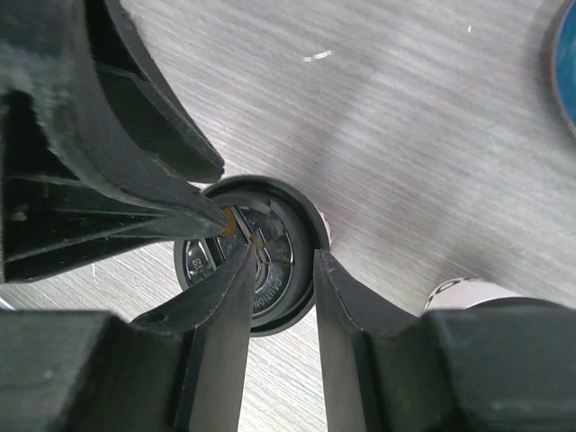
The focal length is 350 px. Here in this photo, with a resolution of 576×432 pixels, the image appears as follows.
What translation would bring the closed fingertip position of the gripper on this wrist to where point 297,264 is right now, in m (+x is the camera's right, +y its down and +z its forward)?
(0.007, 0.006, 0.023)

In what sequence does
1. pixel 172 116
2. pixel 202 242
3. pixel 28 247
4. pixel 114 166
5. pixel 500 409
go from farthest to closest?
pixel 202 242, pixel 172 116, pixel 28 247, pixel 114 166, pixel 500 409

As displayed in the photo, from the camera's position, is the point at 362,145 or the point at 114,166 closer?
the point at 114,166

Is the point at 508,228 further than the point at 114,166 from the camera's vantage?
Yes

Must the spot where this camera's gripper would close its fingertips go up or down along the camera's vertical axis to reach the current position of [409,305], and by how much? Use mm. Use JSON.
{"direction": "down", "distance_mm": 53}

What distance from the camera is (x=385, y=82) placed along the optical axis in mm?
273

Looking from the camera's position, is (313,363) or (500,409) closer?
(500,409)

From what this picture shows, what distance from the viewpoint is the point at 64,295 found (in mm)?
366

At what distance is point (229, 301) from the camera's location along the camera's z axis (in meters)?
0.092

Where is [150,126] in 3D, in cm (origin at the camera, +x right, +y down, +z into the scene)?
(-4.8, -3.1, 12.1)

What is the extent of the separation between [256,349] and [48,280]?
240mm

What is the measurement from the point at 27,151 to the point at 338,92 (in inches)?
9.75

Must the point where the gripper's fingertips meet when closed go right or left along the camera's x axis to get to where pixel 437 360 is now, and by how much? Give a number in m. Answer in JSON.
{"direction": "right", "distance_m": 0.018}

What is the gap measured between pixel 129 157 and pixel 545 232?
0.276 meters

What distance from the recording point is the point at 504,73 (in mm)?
251

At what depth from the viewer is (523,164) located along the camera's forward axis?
0.250 metres

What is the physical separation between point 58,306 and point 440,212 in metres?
0.386

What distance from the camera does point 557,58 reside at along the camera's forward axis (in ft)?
0.706

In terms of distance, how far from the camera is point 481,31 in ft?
0.833

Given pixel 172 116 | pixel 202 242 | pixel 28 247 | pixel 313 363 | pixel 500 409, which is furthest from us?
pixel 313 363

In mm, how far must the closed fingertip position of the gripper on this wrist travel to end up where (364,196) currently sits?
149

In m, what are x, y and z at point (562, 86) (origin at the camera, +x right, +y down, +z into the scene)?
(0.168, -0.079, 0.215)

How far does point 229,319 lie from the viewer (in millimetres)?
91

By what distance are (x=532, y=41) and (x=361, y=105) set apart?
0.124 m

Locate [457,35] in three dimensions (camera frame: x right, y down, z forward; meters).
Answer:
(0.124, -0.133, 0.258)

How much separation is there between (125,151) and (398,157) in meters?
0.227

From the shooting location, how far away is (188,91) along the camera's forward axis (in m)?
0.318
